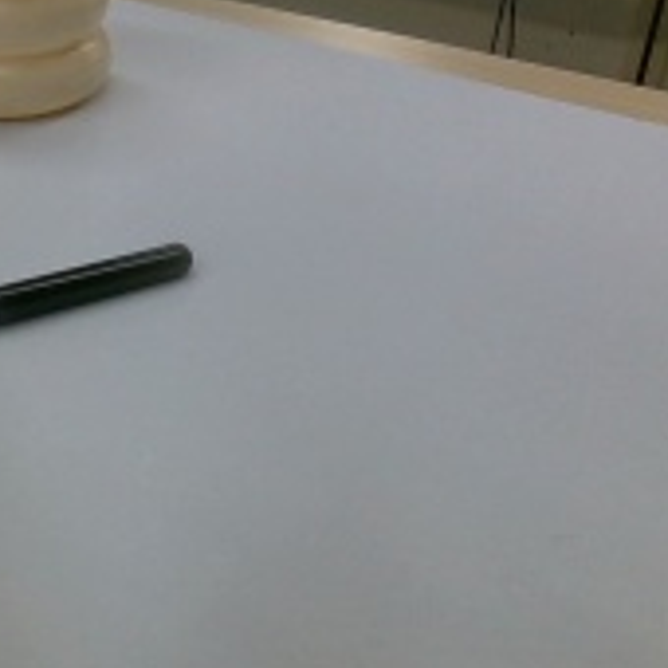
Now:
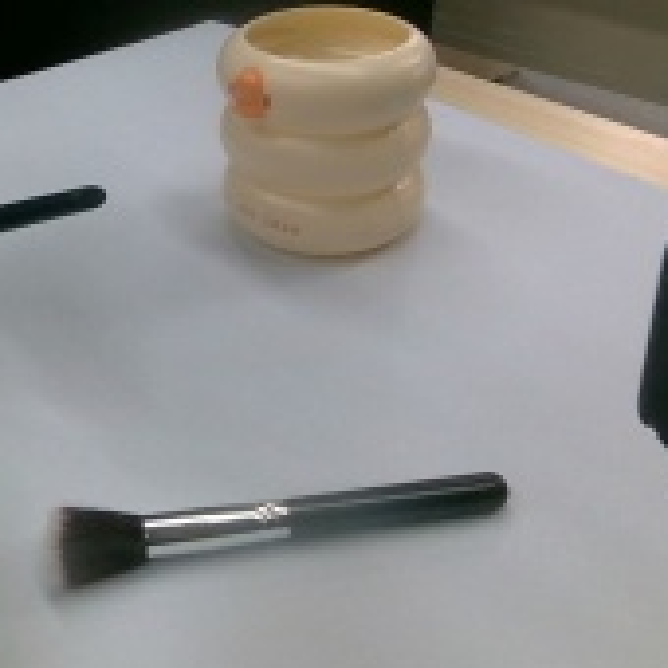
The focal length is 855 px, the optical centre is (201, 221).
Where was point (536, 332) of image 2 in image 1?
[213, 153]
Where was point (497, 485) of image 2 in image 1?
[181, 253]
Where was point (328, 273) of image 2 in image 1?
[24, 131]
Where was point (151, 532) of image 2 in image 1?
out of view
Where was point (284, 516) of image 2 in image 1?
out of view
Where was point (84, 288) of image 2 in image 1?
out of view
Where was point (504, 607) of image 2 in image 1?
[191, 340]
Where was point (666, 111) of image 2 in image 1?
hidden
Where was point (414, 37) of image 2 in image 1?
out of view
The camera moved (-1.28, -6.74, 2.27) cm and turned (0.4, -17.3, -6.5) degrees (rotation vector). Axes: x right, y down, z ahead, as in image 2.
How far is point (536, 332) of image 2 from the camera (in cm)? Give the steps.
Same point in image 1: (213, 153)
Lens distortion: small
Without the rotation = (213, 153) rotated by (-0.4, 17.3, 6.5) degrees = (488, 173)
Disparity in y = 173 - 332 = -159 px
Pixels from centre = 173 - 221 = -48 px
Depth = (focal length · move down - pixels from centre · move ahead) / disparity = (855 · (-6.74) - (-48) · 2.27) / (-159) = (-5762.7 - (-108.96)) / (-159) = -5653.74 / (-159) = 35.6 cm
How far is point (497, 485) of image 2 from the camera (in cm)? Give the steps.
Same point in image 1: (181, 253)
Lens distortion: small
Without the rotation = (181, 253) rotated by (-0.4, 17.3, 6.5) degrees = (441, 273)
Disparity in y = 273 - 485 = -212 px
Pixels from centre = 273 - 221 = 52 px
Depth = (focal length · move down - pixels from centre · move ahead) / disparity = (855 · (-6.74) - 52 · 2.27) / (-212) = (-5762.7 - 118.04) / (-212) = -5880.74 / (-212) = 27.7 cm
